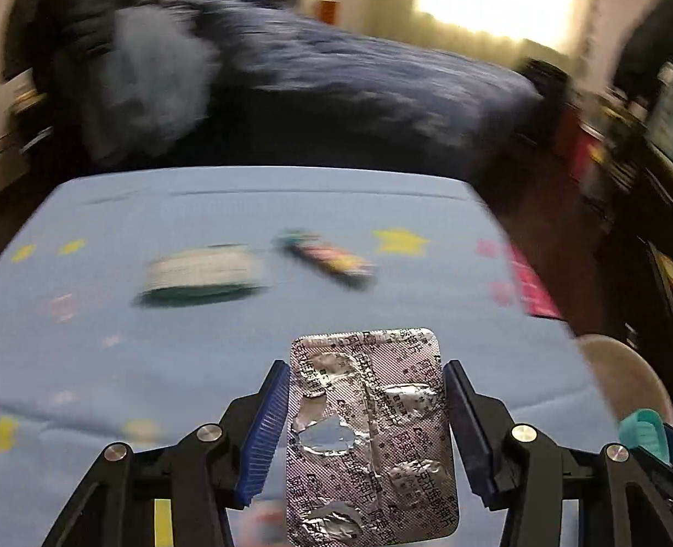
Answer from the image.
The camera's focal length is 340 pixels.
* **closest to lens, the dark blue quilt at (343, 86) or the used silver blister pack at (371, 445):** used silver blister pack
* **closest to lens, the blue tablecloth at (96, 371) or the white-and-green tissue packet at (201, 275):** blue tablecloth
* **closest to lens, the colourful lighter at (327, 259) or pixel (569, 465):** pixel (569, 465)
